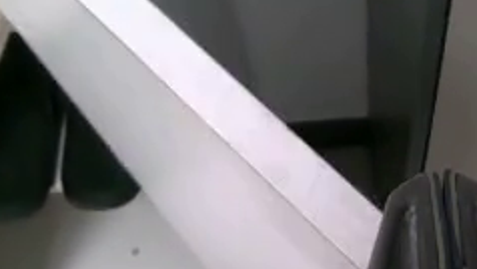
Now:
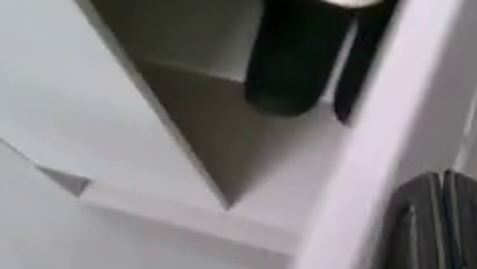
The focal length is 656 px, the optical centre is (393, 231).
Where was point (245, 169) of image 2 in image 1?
out of view
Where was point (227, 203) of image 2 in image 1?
out of view
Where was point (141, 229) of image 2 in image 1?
out of view
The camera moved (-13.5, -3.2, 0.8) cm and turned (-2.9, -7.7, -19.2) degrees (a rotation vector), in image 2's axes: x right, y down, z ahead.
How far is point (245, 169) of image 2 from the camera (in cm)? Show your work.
Same point in image 1: out of view, so can't triangulate
Estimated depth ~ 87.2 cm
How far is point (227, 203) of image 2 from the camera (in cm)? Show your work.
Same point in image 1: out of view, so can't triangulate
Estimated depth ~ 85.6 cm
